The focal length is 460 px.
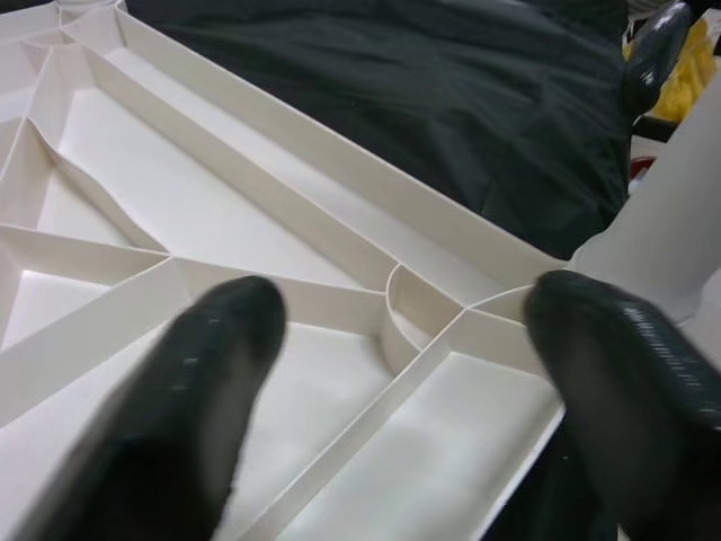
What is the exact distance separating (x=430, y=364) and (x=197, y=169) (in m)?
0.198

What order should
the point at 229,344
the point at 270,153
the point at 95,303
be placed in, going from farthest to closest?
the point at 270,153 > the point at 95,303 > the point at 229,344

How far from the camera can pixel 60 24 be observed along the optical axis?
35.6 cm

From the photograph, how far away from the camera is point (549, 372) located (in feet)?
0.295

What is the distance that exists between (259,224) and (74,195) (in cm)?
10.4

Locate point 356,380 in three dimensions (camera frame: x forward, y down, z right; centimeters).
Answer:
(18.3, 4.4, -0.3)

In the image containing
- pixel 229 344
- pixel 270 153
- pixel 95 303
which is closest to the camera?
pixel 229 344

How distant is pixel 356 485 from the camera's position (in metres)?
0.155

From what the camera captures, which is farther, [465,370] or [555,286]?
[465,370]

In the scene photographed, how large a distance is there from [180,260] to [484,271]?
0.150 m

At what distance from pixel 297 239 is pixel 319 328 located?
0.212 feet

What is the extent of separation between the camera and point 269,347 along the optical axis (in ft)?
0.293

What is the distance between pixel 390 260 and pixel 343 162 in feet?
0.313

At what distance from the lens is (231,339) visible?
72 millimetres

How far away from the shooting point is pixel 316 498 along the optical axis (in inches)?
5.87

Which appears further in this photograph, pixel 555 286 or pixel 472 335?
pixel 472 335

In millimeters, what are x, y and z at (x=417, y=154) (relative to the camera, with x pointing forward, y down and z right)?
(322, -81, 38)

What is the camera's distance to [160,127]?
309mm

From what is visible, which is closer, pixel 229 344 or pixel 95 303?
pixel 229 344

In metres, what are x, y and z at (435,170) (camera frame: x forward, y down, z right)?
(0.312, -0.068, 0.049)

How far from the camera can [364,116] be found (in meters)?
0.352

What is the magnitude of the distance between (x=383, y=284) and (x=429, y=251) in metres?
0.046

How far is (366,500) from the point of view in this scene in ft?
0.491
